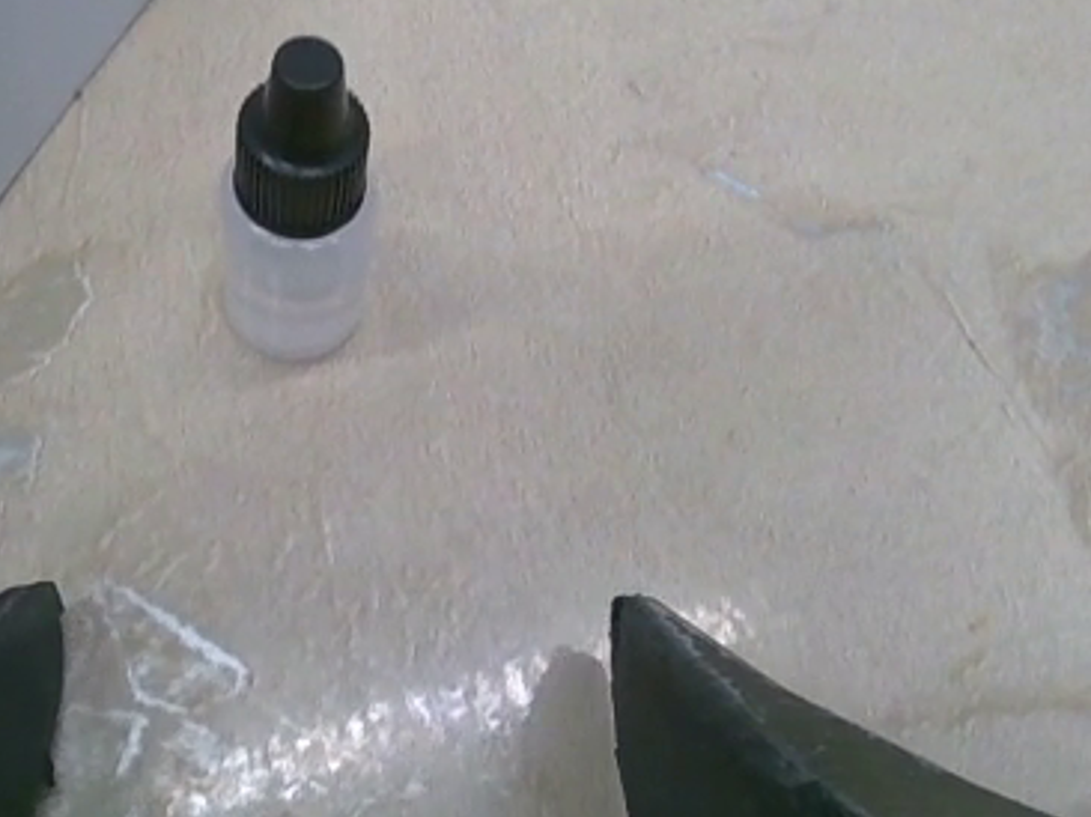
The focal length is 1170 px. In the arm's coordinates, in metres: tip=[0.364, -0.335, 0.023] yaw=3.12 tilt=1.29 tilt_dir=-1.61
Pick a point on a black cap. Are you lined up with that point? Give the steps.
Black cap: pixel (302, 219)
Going straight down, the gripper lands at: (327, 659)
Offset right in the image ≈ -0.006 m
Offset up in the image ≈ 0.044 m
Image right, in the arm's axes = (cos(yaw), sin(yaw)) = (cos(3.12), sin(3.12)) = (-1.000, 0.022)
Image up, in the arm's axes = (-sin(yaw), cos(yaw)) = (-0.022, -1.000)
Move = offset right × image right + offset up × image up = -0.006 × (-1.000, 0.022) + 0.044 × (-0.022, -1.000) = (0.005, -0.044) m
Target = tip + move = (0.364, -0.335) + (0.005, -0.044) = (0.369, -0.379) m
Distance to move = √(0.005² + (-0.044)²) = 0.044 m
Lined up (within 0.02 m)? 0.044 ≥ 0.02, so no
